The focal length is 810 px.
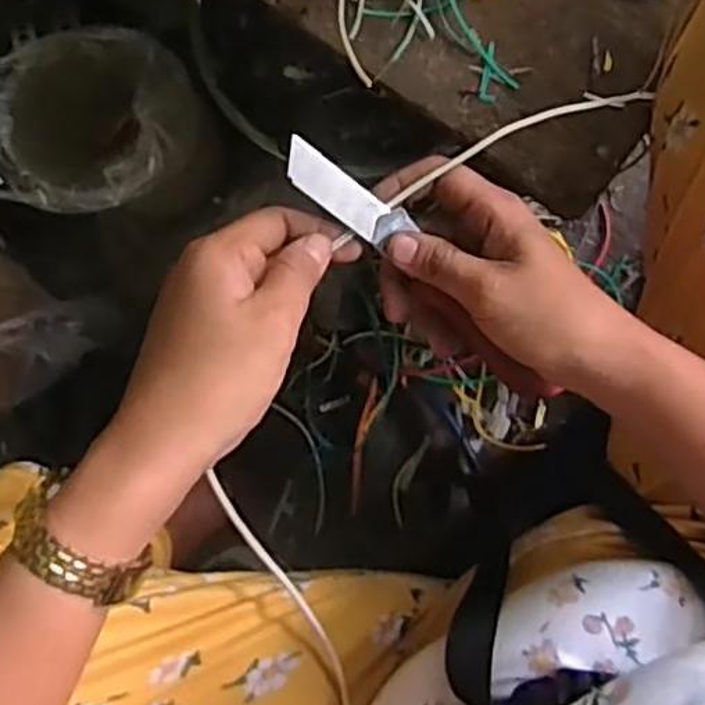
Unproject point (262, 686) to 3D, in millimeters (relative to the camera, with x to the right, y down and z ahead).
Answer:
(-39, 155, 456)

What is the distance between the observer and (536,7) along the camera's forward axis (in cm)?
43.3

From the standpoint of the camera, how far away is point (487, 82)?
440 millimetres

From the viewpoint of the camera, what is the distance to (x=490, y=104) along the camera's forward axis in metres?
0.443

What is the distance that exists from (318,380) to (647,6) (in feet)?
1.585

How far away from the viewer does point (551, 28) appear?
433 millimetres

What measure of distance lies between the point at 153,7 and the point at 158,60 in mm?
167

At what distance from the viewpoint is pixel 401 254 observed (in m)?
0.376

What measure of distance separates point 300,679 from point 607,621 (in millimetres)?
168

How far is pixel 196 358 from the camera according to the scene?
1.076ft

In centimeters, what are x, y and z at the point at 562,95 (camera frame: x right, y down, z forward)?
(12.1, -14.8, 43.3)

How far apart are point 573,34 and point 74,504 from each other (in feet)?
1.123

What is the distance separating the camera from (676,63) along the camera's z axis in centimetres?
39.3

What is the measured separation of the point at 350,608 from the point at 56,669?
0.684 feet

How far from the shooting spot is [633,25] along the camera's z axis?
42.7cm

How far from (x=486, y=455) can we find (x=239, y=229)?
1.625 feet

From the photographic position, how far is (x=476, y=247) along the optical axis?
1.232ft

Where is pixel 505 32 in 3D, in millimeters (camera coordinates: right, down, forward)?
(89, -186, 435)
